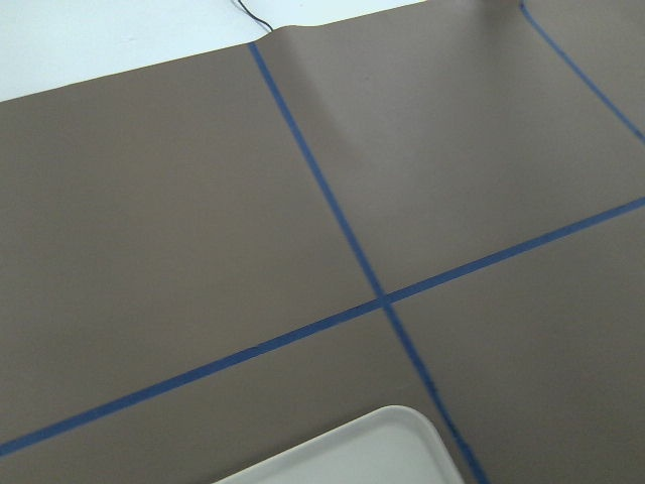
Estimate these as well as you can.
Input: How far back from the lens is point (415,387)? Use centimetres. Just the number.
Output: 42.2
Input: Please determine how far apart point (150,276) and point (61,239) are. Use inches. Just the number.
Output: 4.1
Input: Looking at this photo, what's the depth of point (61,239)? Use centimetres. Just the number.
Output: 48.0
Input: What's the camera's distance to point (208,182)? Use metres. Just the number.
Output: 0.519
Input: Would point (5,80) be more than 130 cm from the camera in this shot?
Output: no
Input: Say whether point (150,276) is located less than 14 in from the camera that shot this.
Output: no
